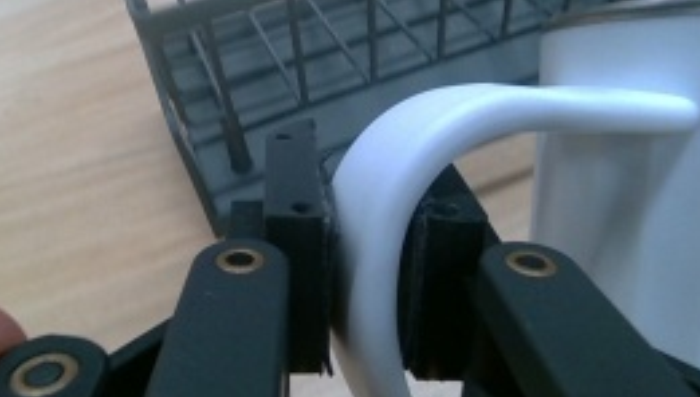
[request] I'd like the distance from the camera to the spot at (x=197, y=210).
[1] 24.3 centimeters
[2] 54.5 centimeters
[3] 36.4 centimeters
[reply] [1]
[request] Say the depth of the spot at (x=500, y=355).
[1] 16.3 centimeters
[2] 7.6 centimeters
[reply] [2]
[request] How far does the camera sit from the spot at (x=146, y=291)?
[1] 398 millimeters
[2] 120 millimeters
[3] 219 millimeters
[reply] [3]
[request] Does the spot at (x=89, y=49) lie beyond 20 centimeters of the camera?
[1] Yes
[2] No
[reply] [1]
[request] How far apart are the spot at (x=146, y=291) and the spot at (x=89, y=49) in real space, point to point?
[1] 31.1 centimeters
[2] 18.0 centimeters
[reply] [2]
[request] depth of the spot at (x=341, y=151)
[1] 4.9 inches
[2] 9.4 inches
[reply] [2]
